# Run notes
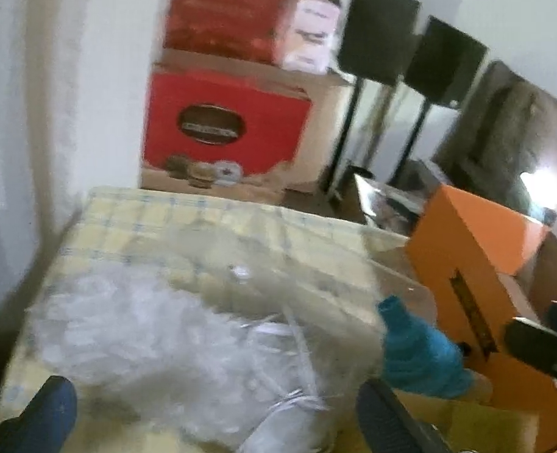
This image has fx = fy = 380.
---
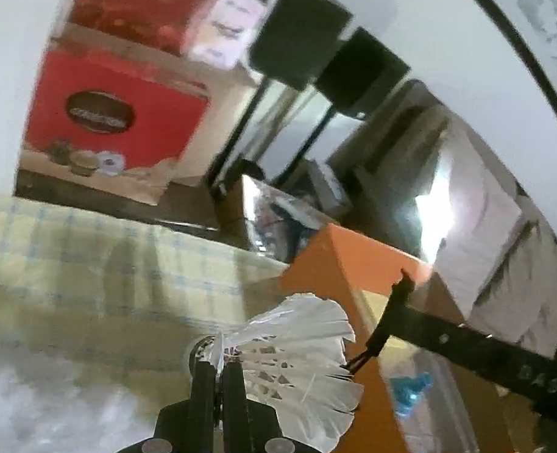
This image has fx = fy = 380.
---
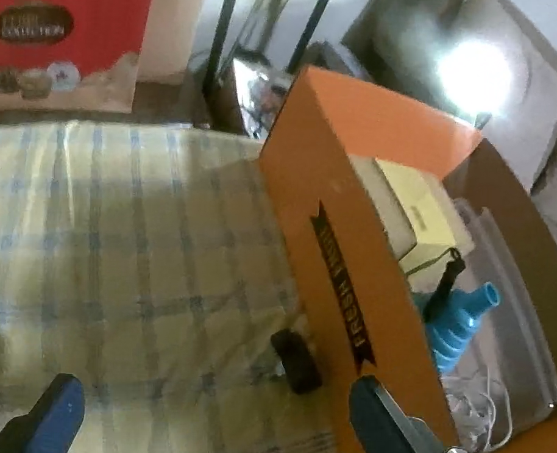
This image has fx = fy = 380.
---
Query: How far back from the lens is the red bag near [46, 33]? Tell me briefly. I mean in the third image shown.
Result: Around 0.399 meters.
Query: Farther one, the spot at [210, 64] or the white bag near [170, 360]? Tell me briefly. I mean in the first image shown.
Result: The spot at [210, 64] is farther.
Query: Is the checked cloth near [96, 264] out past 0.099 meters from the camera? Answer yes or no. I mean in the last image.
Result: yes
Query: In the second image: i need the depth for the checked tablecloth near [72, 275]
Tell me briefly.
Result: Its depth is about 0.283 meters.
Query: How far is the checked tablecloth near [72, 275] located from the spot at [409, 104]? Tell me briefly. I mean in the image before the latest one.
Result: About 1.149 meters.
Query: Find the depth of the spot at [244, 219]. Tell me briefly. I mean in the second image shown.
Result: About 0.742 meters from the camera.
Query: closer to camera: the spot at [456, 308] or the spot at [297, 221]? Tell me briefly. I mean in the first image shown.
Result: Looks like the spot at [456, 308].
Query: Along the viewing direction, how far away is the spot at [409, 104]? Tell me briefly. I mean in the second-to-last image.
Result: It's roughly 1.148 meters from the lens.
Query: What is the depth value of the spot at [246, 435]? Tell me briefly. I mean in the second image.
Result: That's 0.076 meters.
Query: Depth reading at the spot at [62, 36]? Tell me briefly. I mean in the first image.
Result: Close to 0.255 meters.
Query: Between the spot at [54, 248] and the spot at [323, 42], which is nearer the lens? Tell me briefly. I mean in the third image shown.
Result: Closer: the spot at [54, 248]
